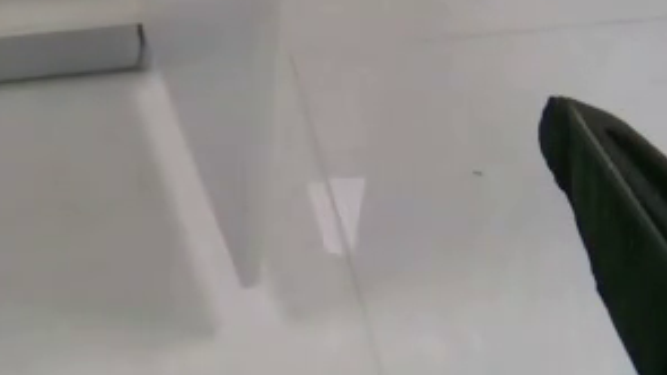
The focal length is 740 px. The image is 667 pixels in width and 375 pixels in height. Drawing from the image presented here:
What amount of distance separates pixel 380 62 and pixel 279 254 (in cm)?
33.9

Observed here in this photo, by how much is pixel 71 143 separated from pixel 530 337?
560 mm

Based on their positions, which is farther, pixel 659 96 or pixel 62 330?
pixel 659 96

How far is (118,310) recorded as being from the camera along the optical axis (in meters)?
0.761

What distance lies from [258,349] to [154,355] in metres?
0.105

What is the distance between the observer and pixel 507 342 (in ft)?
2.620

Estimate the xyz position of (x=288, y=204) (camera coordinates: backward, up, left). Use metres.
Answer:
(-0.857, -0.019, 0.056)

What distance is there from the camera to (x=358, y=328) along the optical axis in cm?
78.6

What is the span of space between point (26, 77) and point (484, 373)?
2.146 ft

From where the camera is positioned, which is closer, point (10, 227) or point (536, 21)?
point (10, 227)

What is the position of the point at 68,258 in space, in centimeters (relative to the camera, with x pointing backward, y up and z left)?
(-78.8, -8.0, 29.2)

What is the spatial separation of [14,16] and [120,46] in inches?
5.70

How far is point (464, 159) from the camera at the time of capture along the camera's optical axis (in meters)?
0.934

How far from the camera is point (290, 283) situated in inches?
31.66

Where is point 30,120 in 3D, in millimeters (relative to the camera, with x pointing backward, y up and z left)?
(-888, 83, 383)

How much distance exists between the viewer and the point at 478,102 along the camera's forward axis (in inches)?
38.92

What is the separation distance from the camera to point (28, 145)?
34.12 inches

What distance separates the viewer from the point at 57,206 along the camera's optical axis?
0.823 meters

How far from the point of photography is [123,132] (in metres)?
0.894

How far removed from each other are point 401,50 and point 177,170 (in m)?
0.360

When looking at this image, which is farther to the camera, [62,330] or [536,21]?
[536,21]
